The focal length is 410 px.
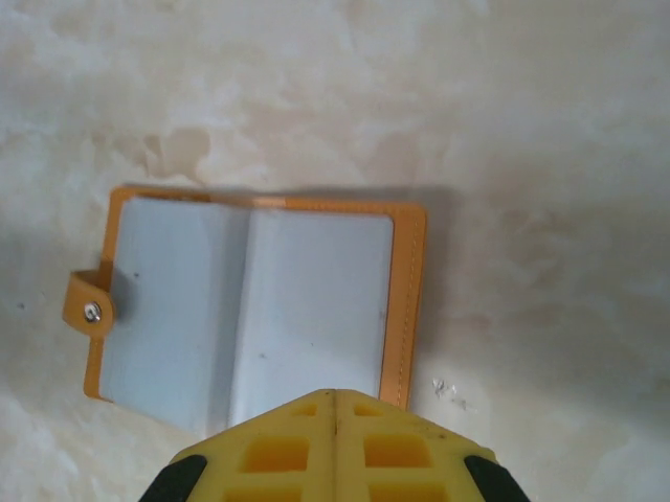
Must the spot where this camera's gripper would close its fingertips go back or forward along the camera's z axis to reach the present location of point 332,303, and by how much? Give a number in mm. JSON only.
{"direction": "forward", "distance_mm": 62}

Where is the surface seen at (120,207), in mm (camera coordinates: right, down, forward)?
(-104, -23, 198)

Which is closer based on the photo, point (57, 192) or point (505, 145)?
point (505, 145)

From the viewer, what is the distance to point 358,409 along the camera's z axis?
0.266 ft

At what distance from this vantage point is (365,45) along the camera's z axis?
168 millimetres

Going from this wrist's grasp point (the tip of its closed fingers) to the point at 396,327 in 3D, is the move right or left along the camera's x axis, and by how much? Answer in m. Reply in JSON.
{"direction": "right", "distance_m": 0.020}

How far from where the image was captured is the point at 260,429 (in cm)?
7.2

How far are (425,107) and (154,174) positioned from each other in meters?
0.132

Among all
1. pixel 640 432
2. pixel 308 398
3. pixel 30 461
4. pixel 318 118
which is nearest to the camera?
pixel 308 398

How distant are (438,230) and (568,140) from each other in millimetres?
54

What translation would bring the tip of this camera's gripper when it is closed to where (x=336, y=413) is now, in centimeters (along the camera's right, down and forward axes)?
(0.0, -0.5, -1.6)

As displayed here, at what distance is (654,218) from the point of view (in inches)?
5.17

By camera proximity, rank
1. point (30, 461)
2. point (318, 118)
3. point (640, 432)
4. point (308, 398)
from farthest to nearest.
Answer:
point (30, 461), point (318, 118), point (640, 432), point (308, 398)

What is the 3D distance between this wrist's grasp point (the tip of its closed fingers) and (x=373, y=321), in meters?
0.058

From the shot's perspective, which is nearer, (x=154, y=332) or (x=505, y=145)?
(x=505, y=145)

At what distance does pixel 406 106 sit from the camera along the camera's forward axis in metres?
0.161

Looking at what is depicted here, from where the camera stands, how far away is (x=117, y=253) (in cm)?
19.2

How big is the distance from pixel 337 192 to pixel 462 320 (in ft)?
0.227

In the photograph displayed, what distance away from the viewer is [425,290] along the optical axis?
15.4 cm

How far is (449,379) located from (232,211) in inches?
4.28

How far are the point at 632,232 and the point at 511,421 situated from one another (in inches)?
2.95

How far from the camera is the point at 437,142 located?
15.6cm

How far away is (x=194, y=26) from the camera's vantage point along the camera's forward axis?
19.8 centimetres

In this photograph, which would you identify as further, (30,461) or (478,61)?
(30,461)

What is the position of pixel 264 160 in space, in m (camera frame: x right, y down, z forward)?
(-0.031, -0.042, 0.181)

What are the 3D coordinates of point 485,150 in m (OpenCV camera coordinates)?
(0.055, -0.039, 0.150)

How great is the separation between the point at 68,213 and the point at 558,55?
23.9cm
